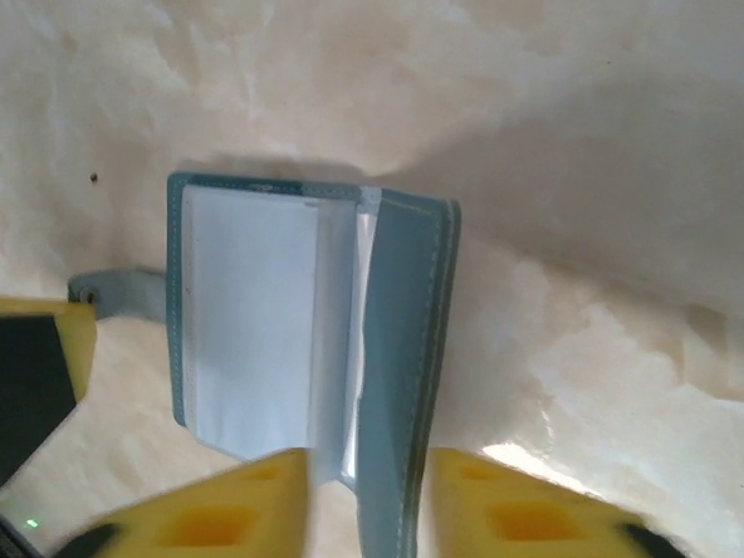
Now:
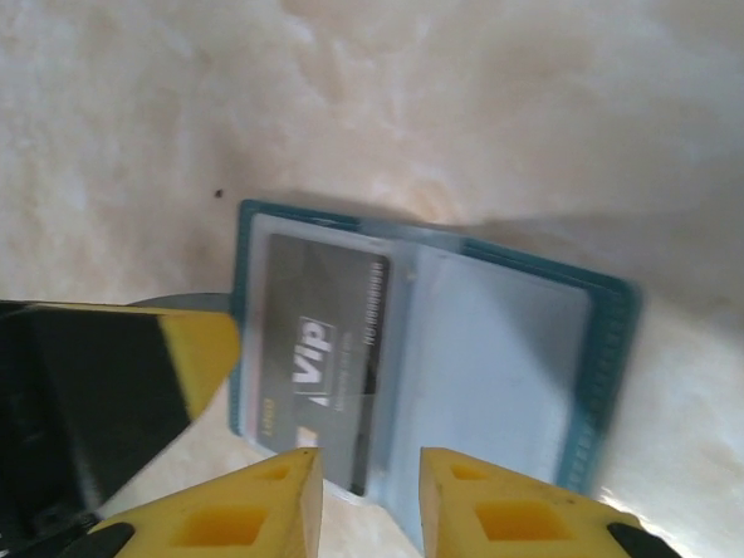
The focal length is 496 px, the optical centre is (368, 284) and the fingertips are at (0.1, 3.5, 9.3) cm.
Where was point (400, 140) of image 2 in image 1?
[254, 118]
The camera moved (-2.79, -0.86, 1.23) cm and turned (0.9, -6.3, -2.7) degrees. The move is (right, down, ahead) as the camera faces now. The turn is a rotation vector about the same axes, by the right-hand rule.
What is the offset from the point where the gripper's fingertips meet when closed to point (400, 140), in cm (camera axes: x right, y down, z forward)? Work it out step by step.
In image 1: (254, 118)
Lens distortion: small
Without the rotation = (254, 118) rotated by (-0.9, 6.3, 2.7) degrees = (318, 126)
Shift in x = 318 - 400 = -82 px
Pixels from centre = 318 - 368 = -50 px
Depth = (focal length * move right - pixels from centre * move ahead) / shift = (496 * (-2.79) - (-50) * 1.23) / (-82) = (-1383.84 - (-61.5)) / (-82) = -1322.34 / (-82) = 16.1 cm
Right of the camera = (x - centre x) * depth / focal length = (400 - 368) * 16.1 / 496 = 1.0 cm
Down from the camera = (y - centre y) * depth / focal length = (140 - 284) * 16.1 / 496 = -4.7 cm
Offset = (right, down, depth) - fingertips = (1.0, -4.7, 16.1) - (0.1, 3.5, 9.3) = (0.9, -8.2, 6.8) cm
Between the fingers? no
